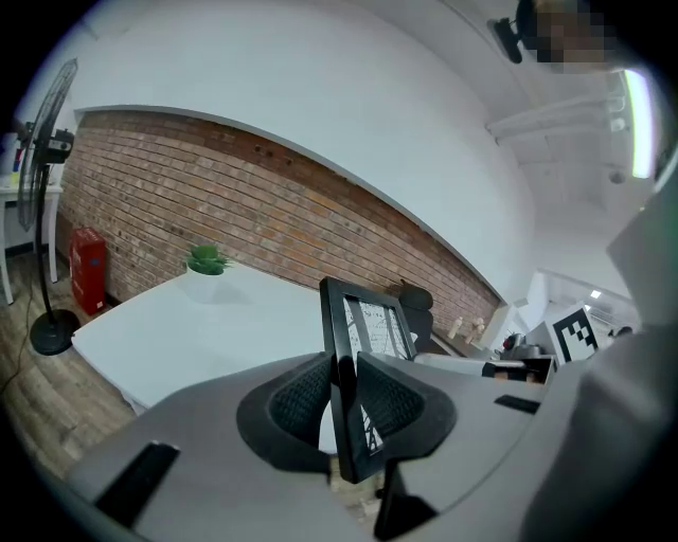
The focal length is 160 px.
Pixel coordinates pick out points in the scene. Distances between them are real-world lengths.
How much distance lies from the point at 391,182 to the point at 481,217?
36.81 inches

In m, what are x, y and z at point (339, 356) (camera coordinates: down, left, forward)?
(0.061, 0.001, 0.109)

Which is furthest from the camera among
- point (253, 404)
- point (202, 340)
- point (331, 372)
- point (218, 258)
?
point (218, 258)

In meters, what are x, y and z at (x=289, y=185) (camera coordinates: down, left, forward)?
(-0.480, 0.282, 0.793)

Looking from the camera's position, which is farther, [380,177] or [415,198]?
[415,198]

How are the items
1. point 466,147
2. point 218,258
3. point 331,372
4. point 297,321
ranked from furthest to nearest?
point 466,147 > point 297,321 > point 218,258 > point 331,372

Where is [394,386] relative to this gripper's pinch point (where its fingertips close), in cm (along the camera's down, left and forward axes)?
(0.5, -1.9, -4.0)

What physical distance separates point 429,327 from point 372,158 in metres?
1.161

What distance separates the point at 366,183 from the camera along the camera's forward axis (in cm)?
78.3

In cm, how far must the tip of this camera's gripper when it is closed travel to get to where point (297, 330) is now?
44.4

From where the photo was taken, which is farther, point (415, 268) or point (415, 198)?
point (415, 268)

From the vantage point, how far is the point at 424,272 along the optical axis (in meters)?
1.182

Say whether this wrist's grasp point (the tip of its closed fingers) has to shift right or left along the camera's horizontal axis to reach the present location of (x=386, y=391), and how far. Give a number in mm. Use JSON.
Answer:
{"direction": "right", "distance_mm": 17}

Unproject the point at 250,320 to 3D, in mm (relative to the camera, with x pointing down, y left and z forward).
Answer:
(143, 273, 436)

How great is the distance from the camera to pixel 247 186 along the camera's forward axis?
2.406ft

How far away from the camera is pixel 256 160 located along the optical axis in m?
0.708

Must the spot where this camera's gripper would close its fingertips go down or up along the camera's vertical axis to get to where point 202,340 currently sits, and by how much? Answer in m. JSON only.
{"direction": "down", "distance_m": 0.099}

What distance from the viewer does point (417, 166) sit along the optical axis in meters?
0.811

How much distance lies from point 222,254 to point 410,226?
3.945 feet

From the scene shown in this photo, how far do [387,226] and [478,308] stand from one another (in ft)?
5.483

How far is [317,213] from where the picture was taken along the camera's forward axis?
0.871 metres

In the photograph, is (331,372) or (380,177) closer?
(331,372)

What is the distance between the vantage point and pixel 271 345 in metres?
0.384

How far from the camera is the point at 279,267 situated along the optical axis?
88.6cm

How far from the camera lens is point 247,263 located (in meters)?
0.830

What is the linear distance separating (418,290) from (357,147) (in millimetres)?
961

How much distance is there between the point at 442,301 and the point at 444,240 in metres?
0.624
